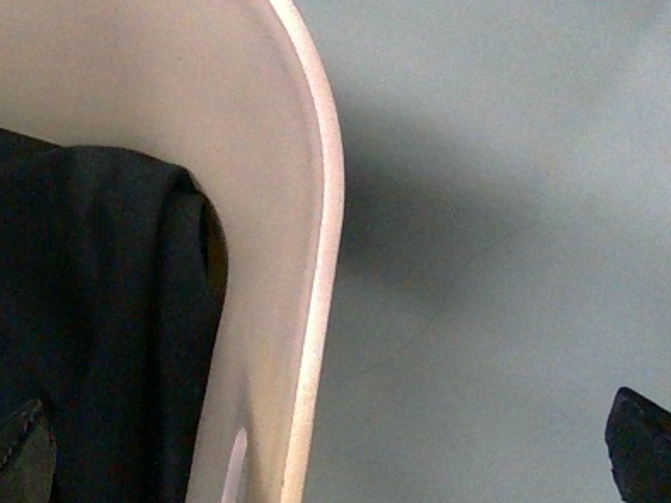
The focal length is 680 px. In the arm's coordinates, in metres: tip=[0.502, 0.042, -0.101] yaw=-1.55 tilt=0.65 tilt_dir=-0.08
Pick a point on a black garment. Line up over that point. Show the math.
Black garment: at (57, 270)
Spot straight below the gripper: (309, 413)
Gap right in the picture: about -0.062 m
Gap up in the picture: about 0.032 m
Picture right, in the arm's axes = (cos(yaw), sin(yaw)) = (cos(-1.55), sin(-1.55)) = (0.021, -1.000)
Picture up, in the arm's axes = (-sin(yaw), cos(yaw)) = (1.000, 0.021)
Move = gap right * picture right + gap up * picture up = -0.062 * (0.021, -1.000) + 0.032 * (1.000, 0.021) = (0.031, 0.063) m
Target = tip + move = (0.502, 0.042) + (0.031, 0.063) = (0.533, 0.105) m
Length of the move = sqrt(0.031^2 + 0.063^2) = 0.070 m
Lined up before moving (within 0.02 m)? 0.070 >= 0.02, so no
